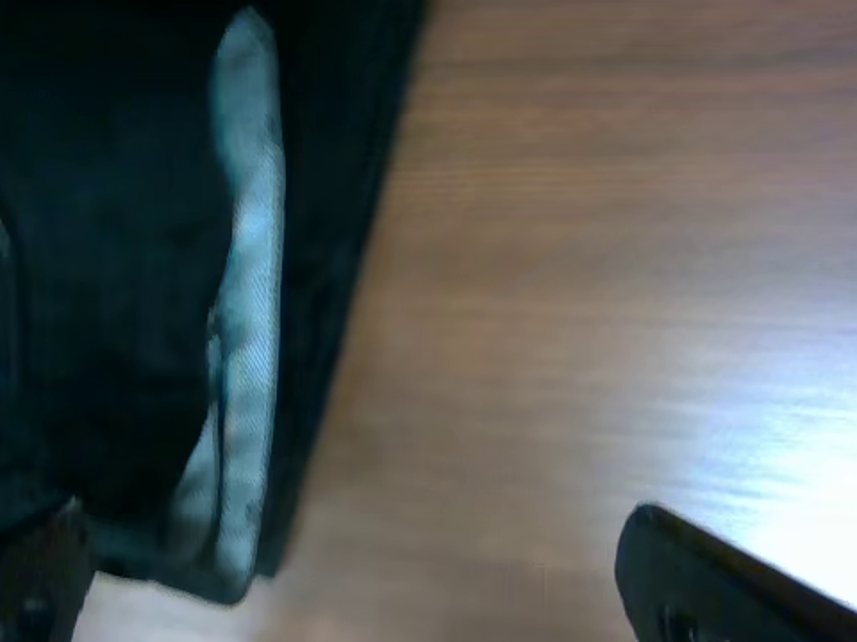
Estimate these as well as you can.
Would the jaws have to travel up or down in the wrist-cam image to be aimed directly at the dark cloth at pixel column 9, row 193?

Up.

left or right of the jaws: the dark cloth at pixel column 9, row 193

Left.

